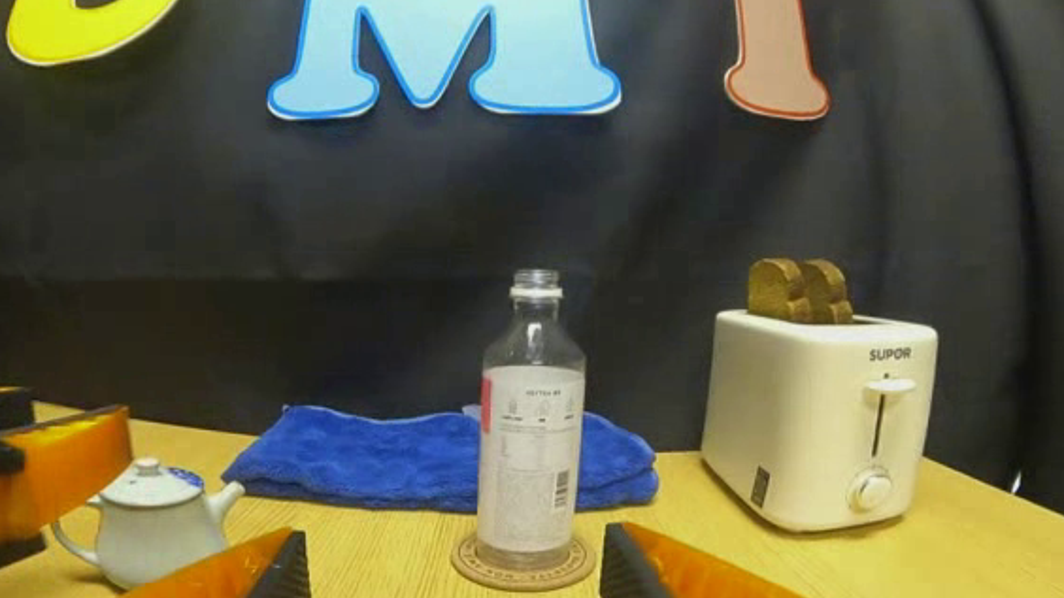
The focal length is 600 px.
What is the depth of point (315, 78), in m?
0.547
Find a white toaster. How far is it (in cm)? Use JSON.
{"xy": [819, 385], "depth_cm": 31.1}
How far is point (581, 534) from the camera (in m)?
0.361
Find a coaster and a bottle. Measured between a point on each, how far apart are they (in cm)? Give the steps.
Coaster: at (561, 574), depth ≈ 30.1 cm
Bottle: at (534, 357), depth ≈ 30.1 cm
Difference in the image plane ≈ 14.8 cm
Depth difference = 30.1 − 30.1 = 0.0 cm
Distance = √(difference in the image plane² + depth difference²) = √(14.8² + 0.0²) = 14.8 cm
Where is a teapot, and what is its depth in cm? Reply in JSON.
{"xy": [157, 532], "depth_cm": 24.1}
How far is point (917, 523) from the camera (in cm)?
29.7
